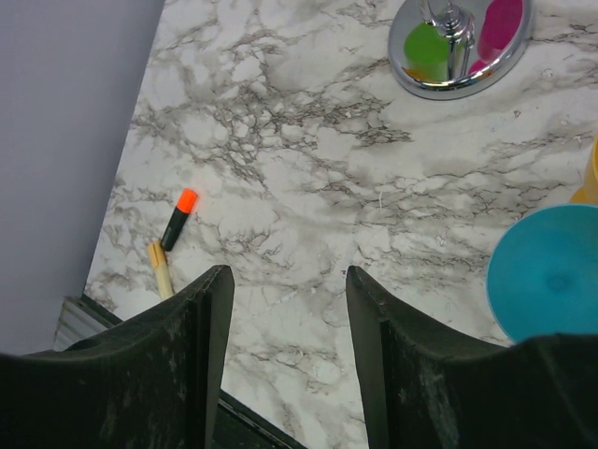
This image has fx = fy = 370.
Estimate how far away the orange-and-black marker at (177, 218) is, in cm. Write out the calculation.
Physical size ≈ 10.6 cm
Edges: (163, 248), (192, 190)
Size in pixels = √((192 - 163)² + (248 - 190)²) = 65 px
Distance from the camera = focal length · physical size / size in pixels = 370 · 10.6 / 65 = 60.3 cm
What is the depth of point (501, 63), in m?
0.362
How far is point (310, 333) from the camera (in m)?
0.445
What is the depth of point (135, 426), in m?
0.066
